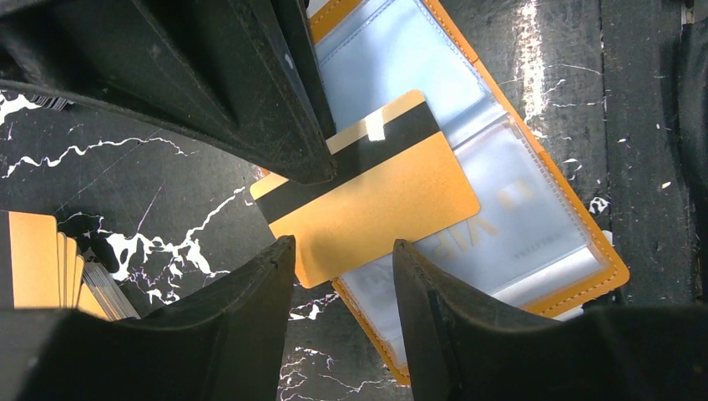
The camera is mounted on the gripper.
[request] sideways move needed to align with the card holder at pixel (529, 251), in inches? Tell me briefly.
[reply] For the card holder at pixel (529, 251): 2.8 in to the right.
